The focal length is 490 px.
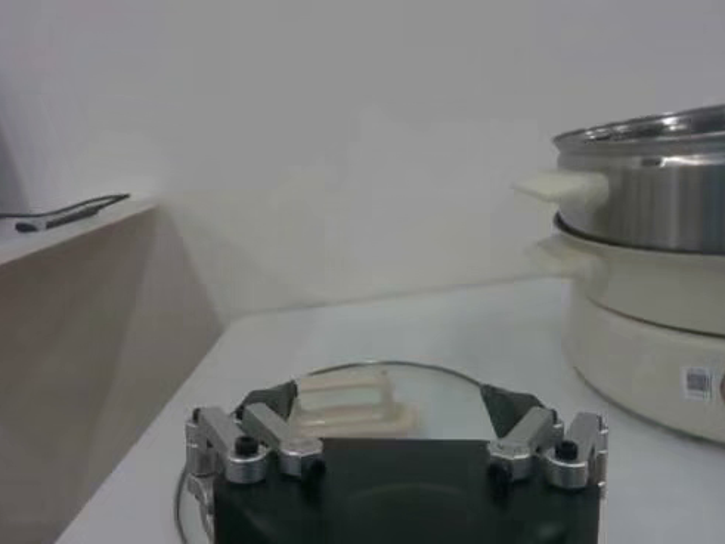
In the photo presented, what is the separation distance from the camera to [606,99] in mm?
648

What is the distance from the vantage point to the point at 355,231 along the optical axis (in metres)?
0.72

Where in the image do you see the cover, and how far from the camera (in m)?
(343,402), 0.407 m

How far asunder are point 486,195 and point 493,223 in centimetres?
4.2

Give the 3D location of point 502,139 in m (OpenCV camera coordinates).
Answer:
(0.196, -0.184, 0.672)

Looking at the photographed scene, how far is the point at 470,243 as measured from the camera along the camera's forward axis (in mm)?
713

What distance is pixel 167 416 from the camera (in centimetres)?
52.5

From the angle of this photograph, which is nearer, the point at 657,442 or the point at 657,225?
the point at 657,225

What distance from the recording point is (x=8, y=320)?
80.8 cm

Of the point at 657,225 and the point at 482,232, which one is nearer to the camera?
the point at 657,225

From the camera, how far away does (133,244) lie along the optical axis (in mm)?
756

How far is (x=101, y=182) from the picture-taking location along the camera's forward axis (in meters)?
0.73

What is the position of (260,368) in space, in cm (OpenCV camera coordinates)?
(-12.2, 11.6, 58.8)

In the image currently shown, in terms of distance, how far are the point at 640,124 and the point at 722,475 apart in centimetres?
32.2

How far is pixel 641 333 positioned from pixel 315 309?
473 millimetres

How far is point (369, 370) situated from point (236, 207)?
34.0 cm

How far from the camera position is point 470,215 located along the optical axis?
2.306 ft

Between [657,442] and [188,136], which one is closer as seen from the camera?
[657,442]
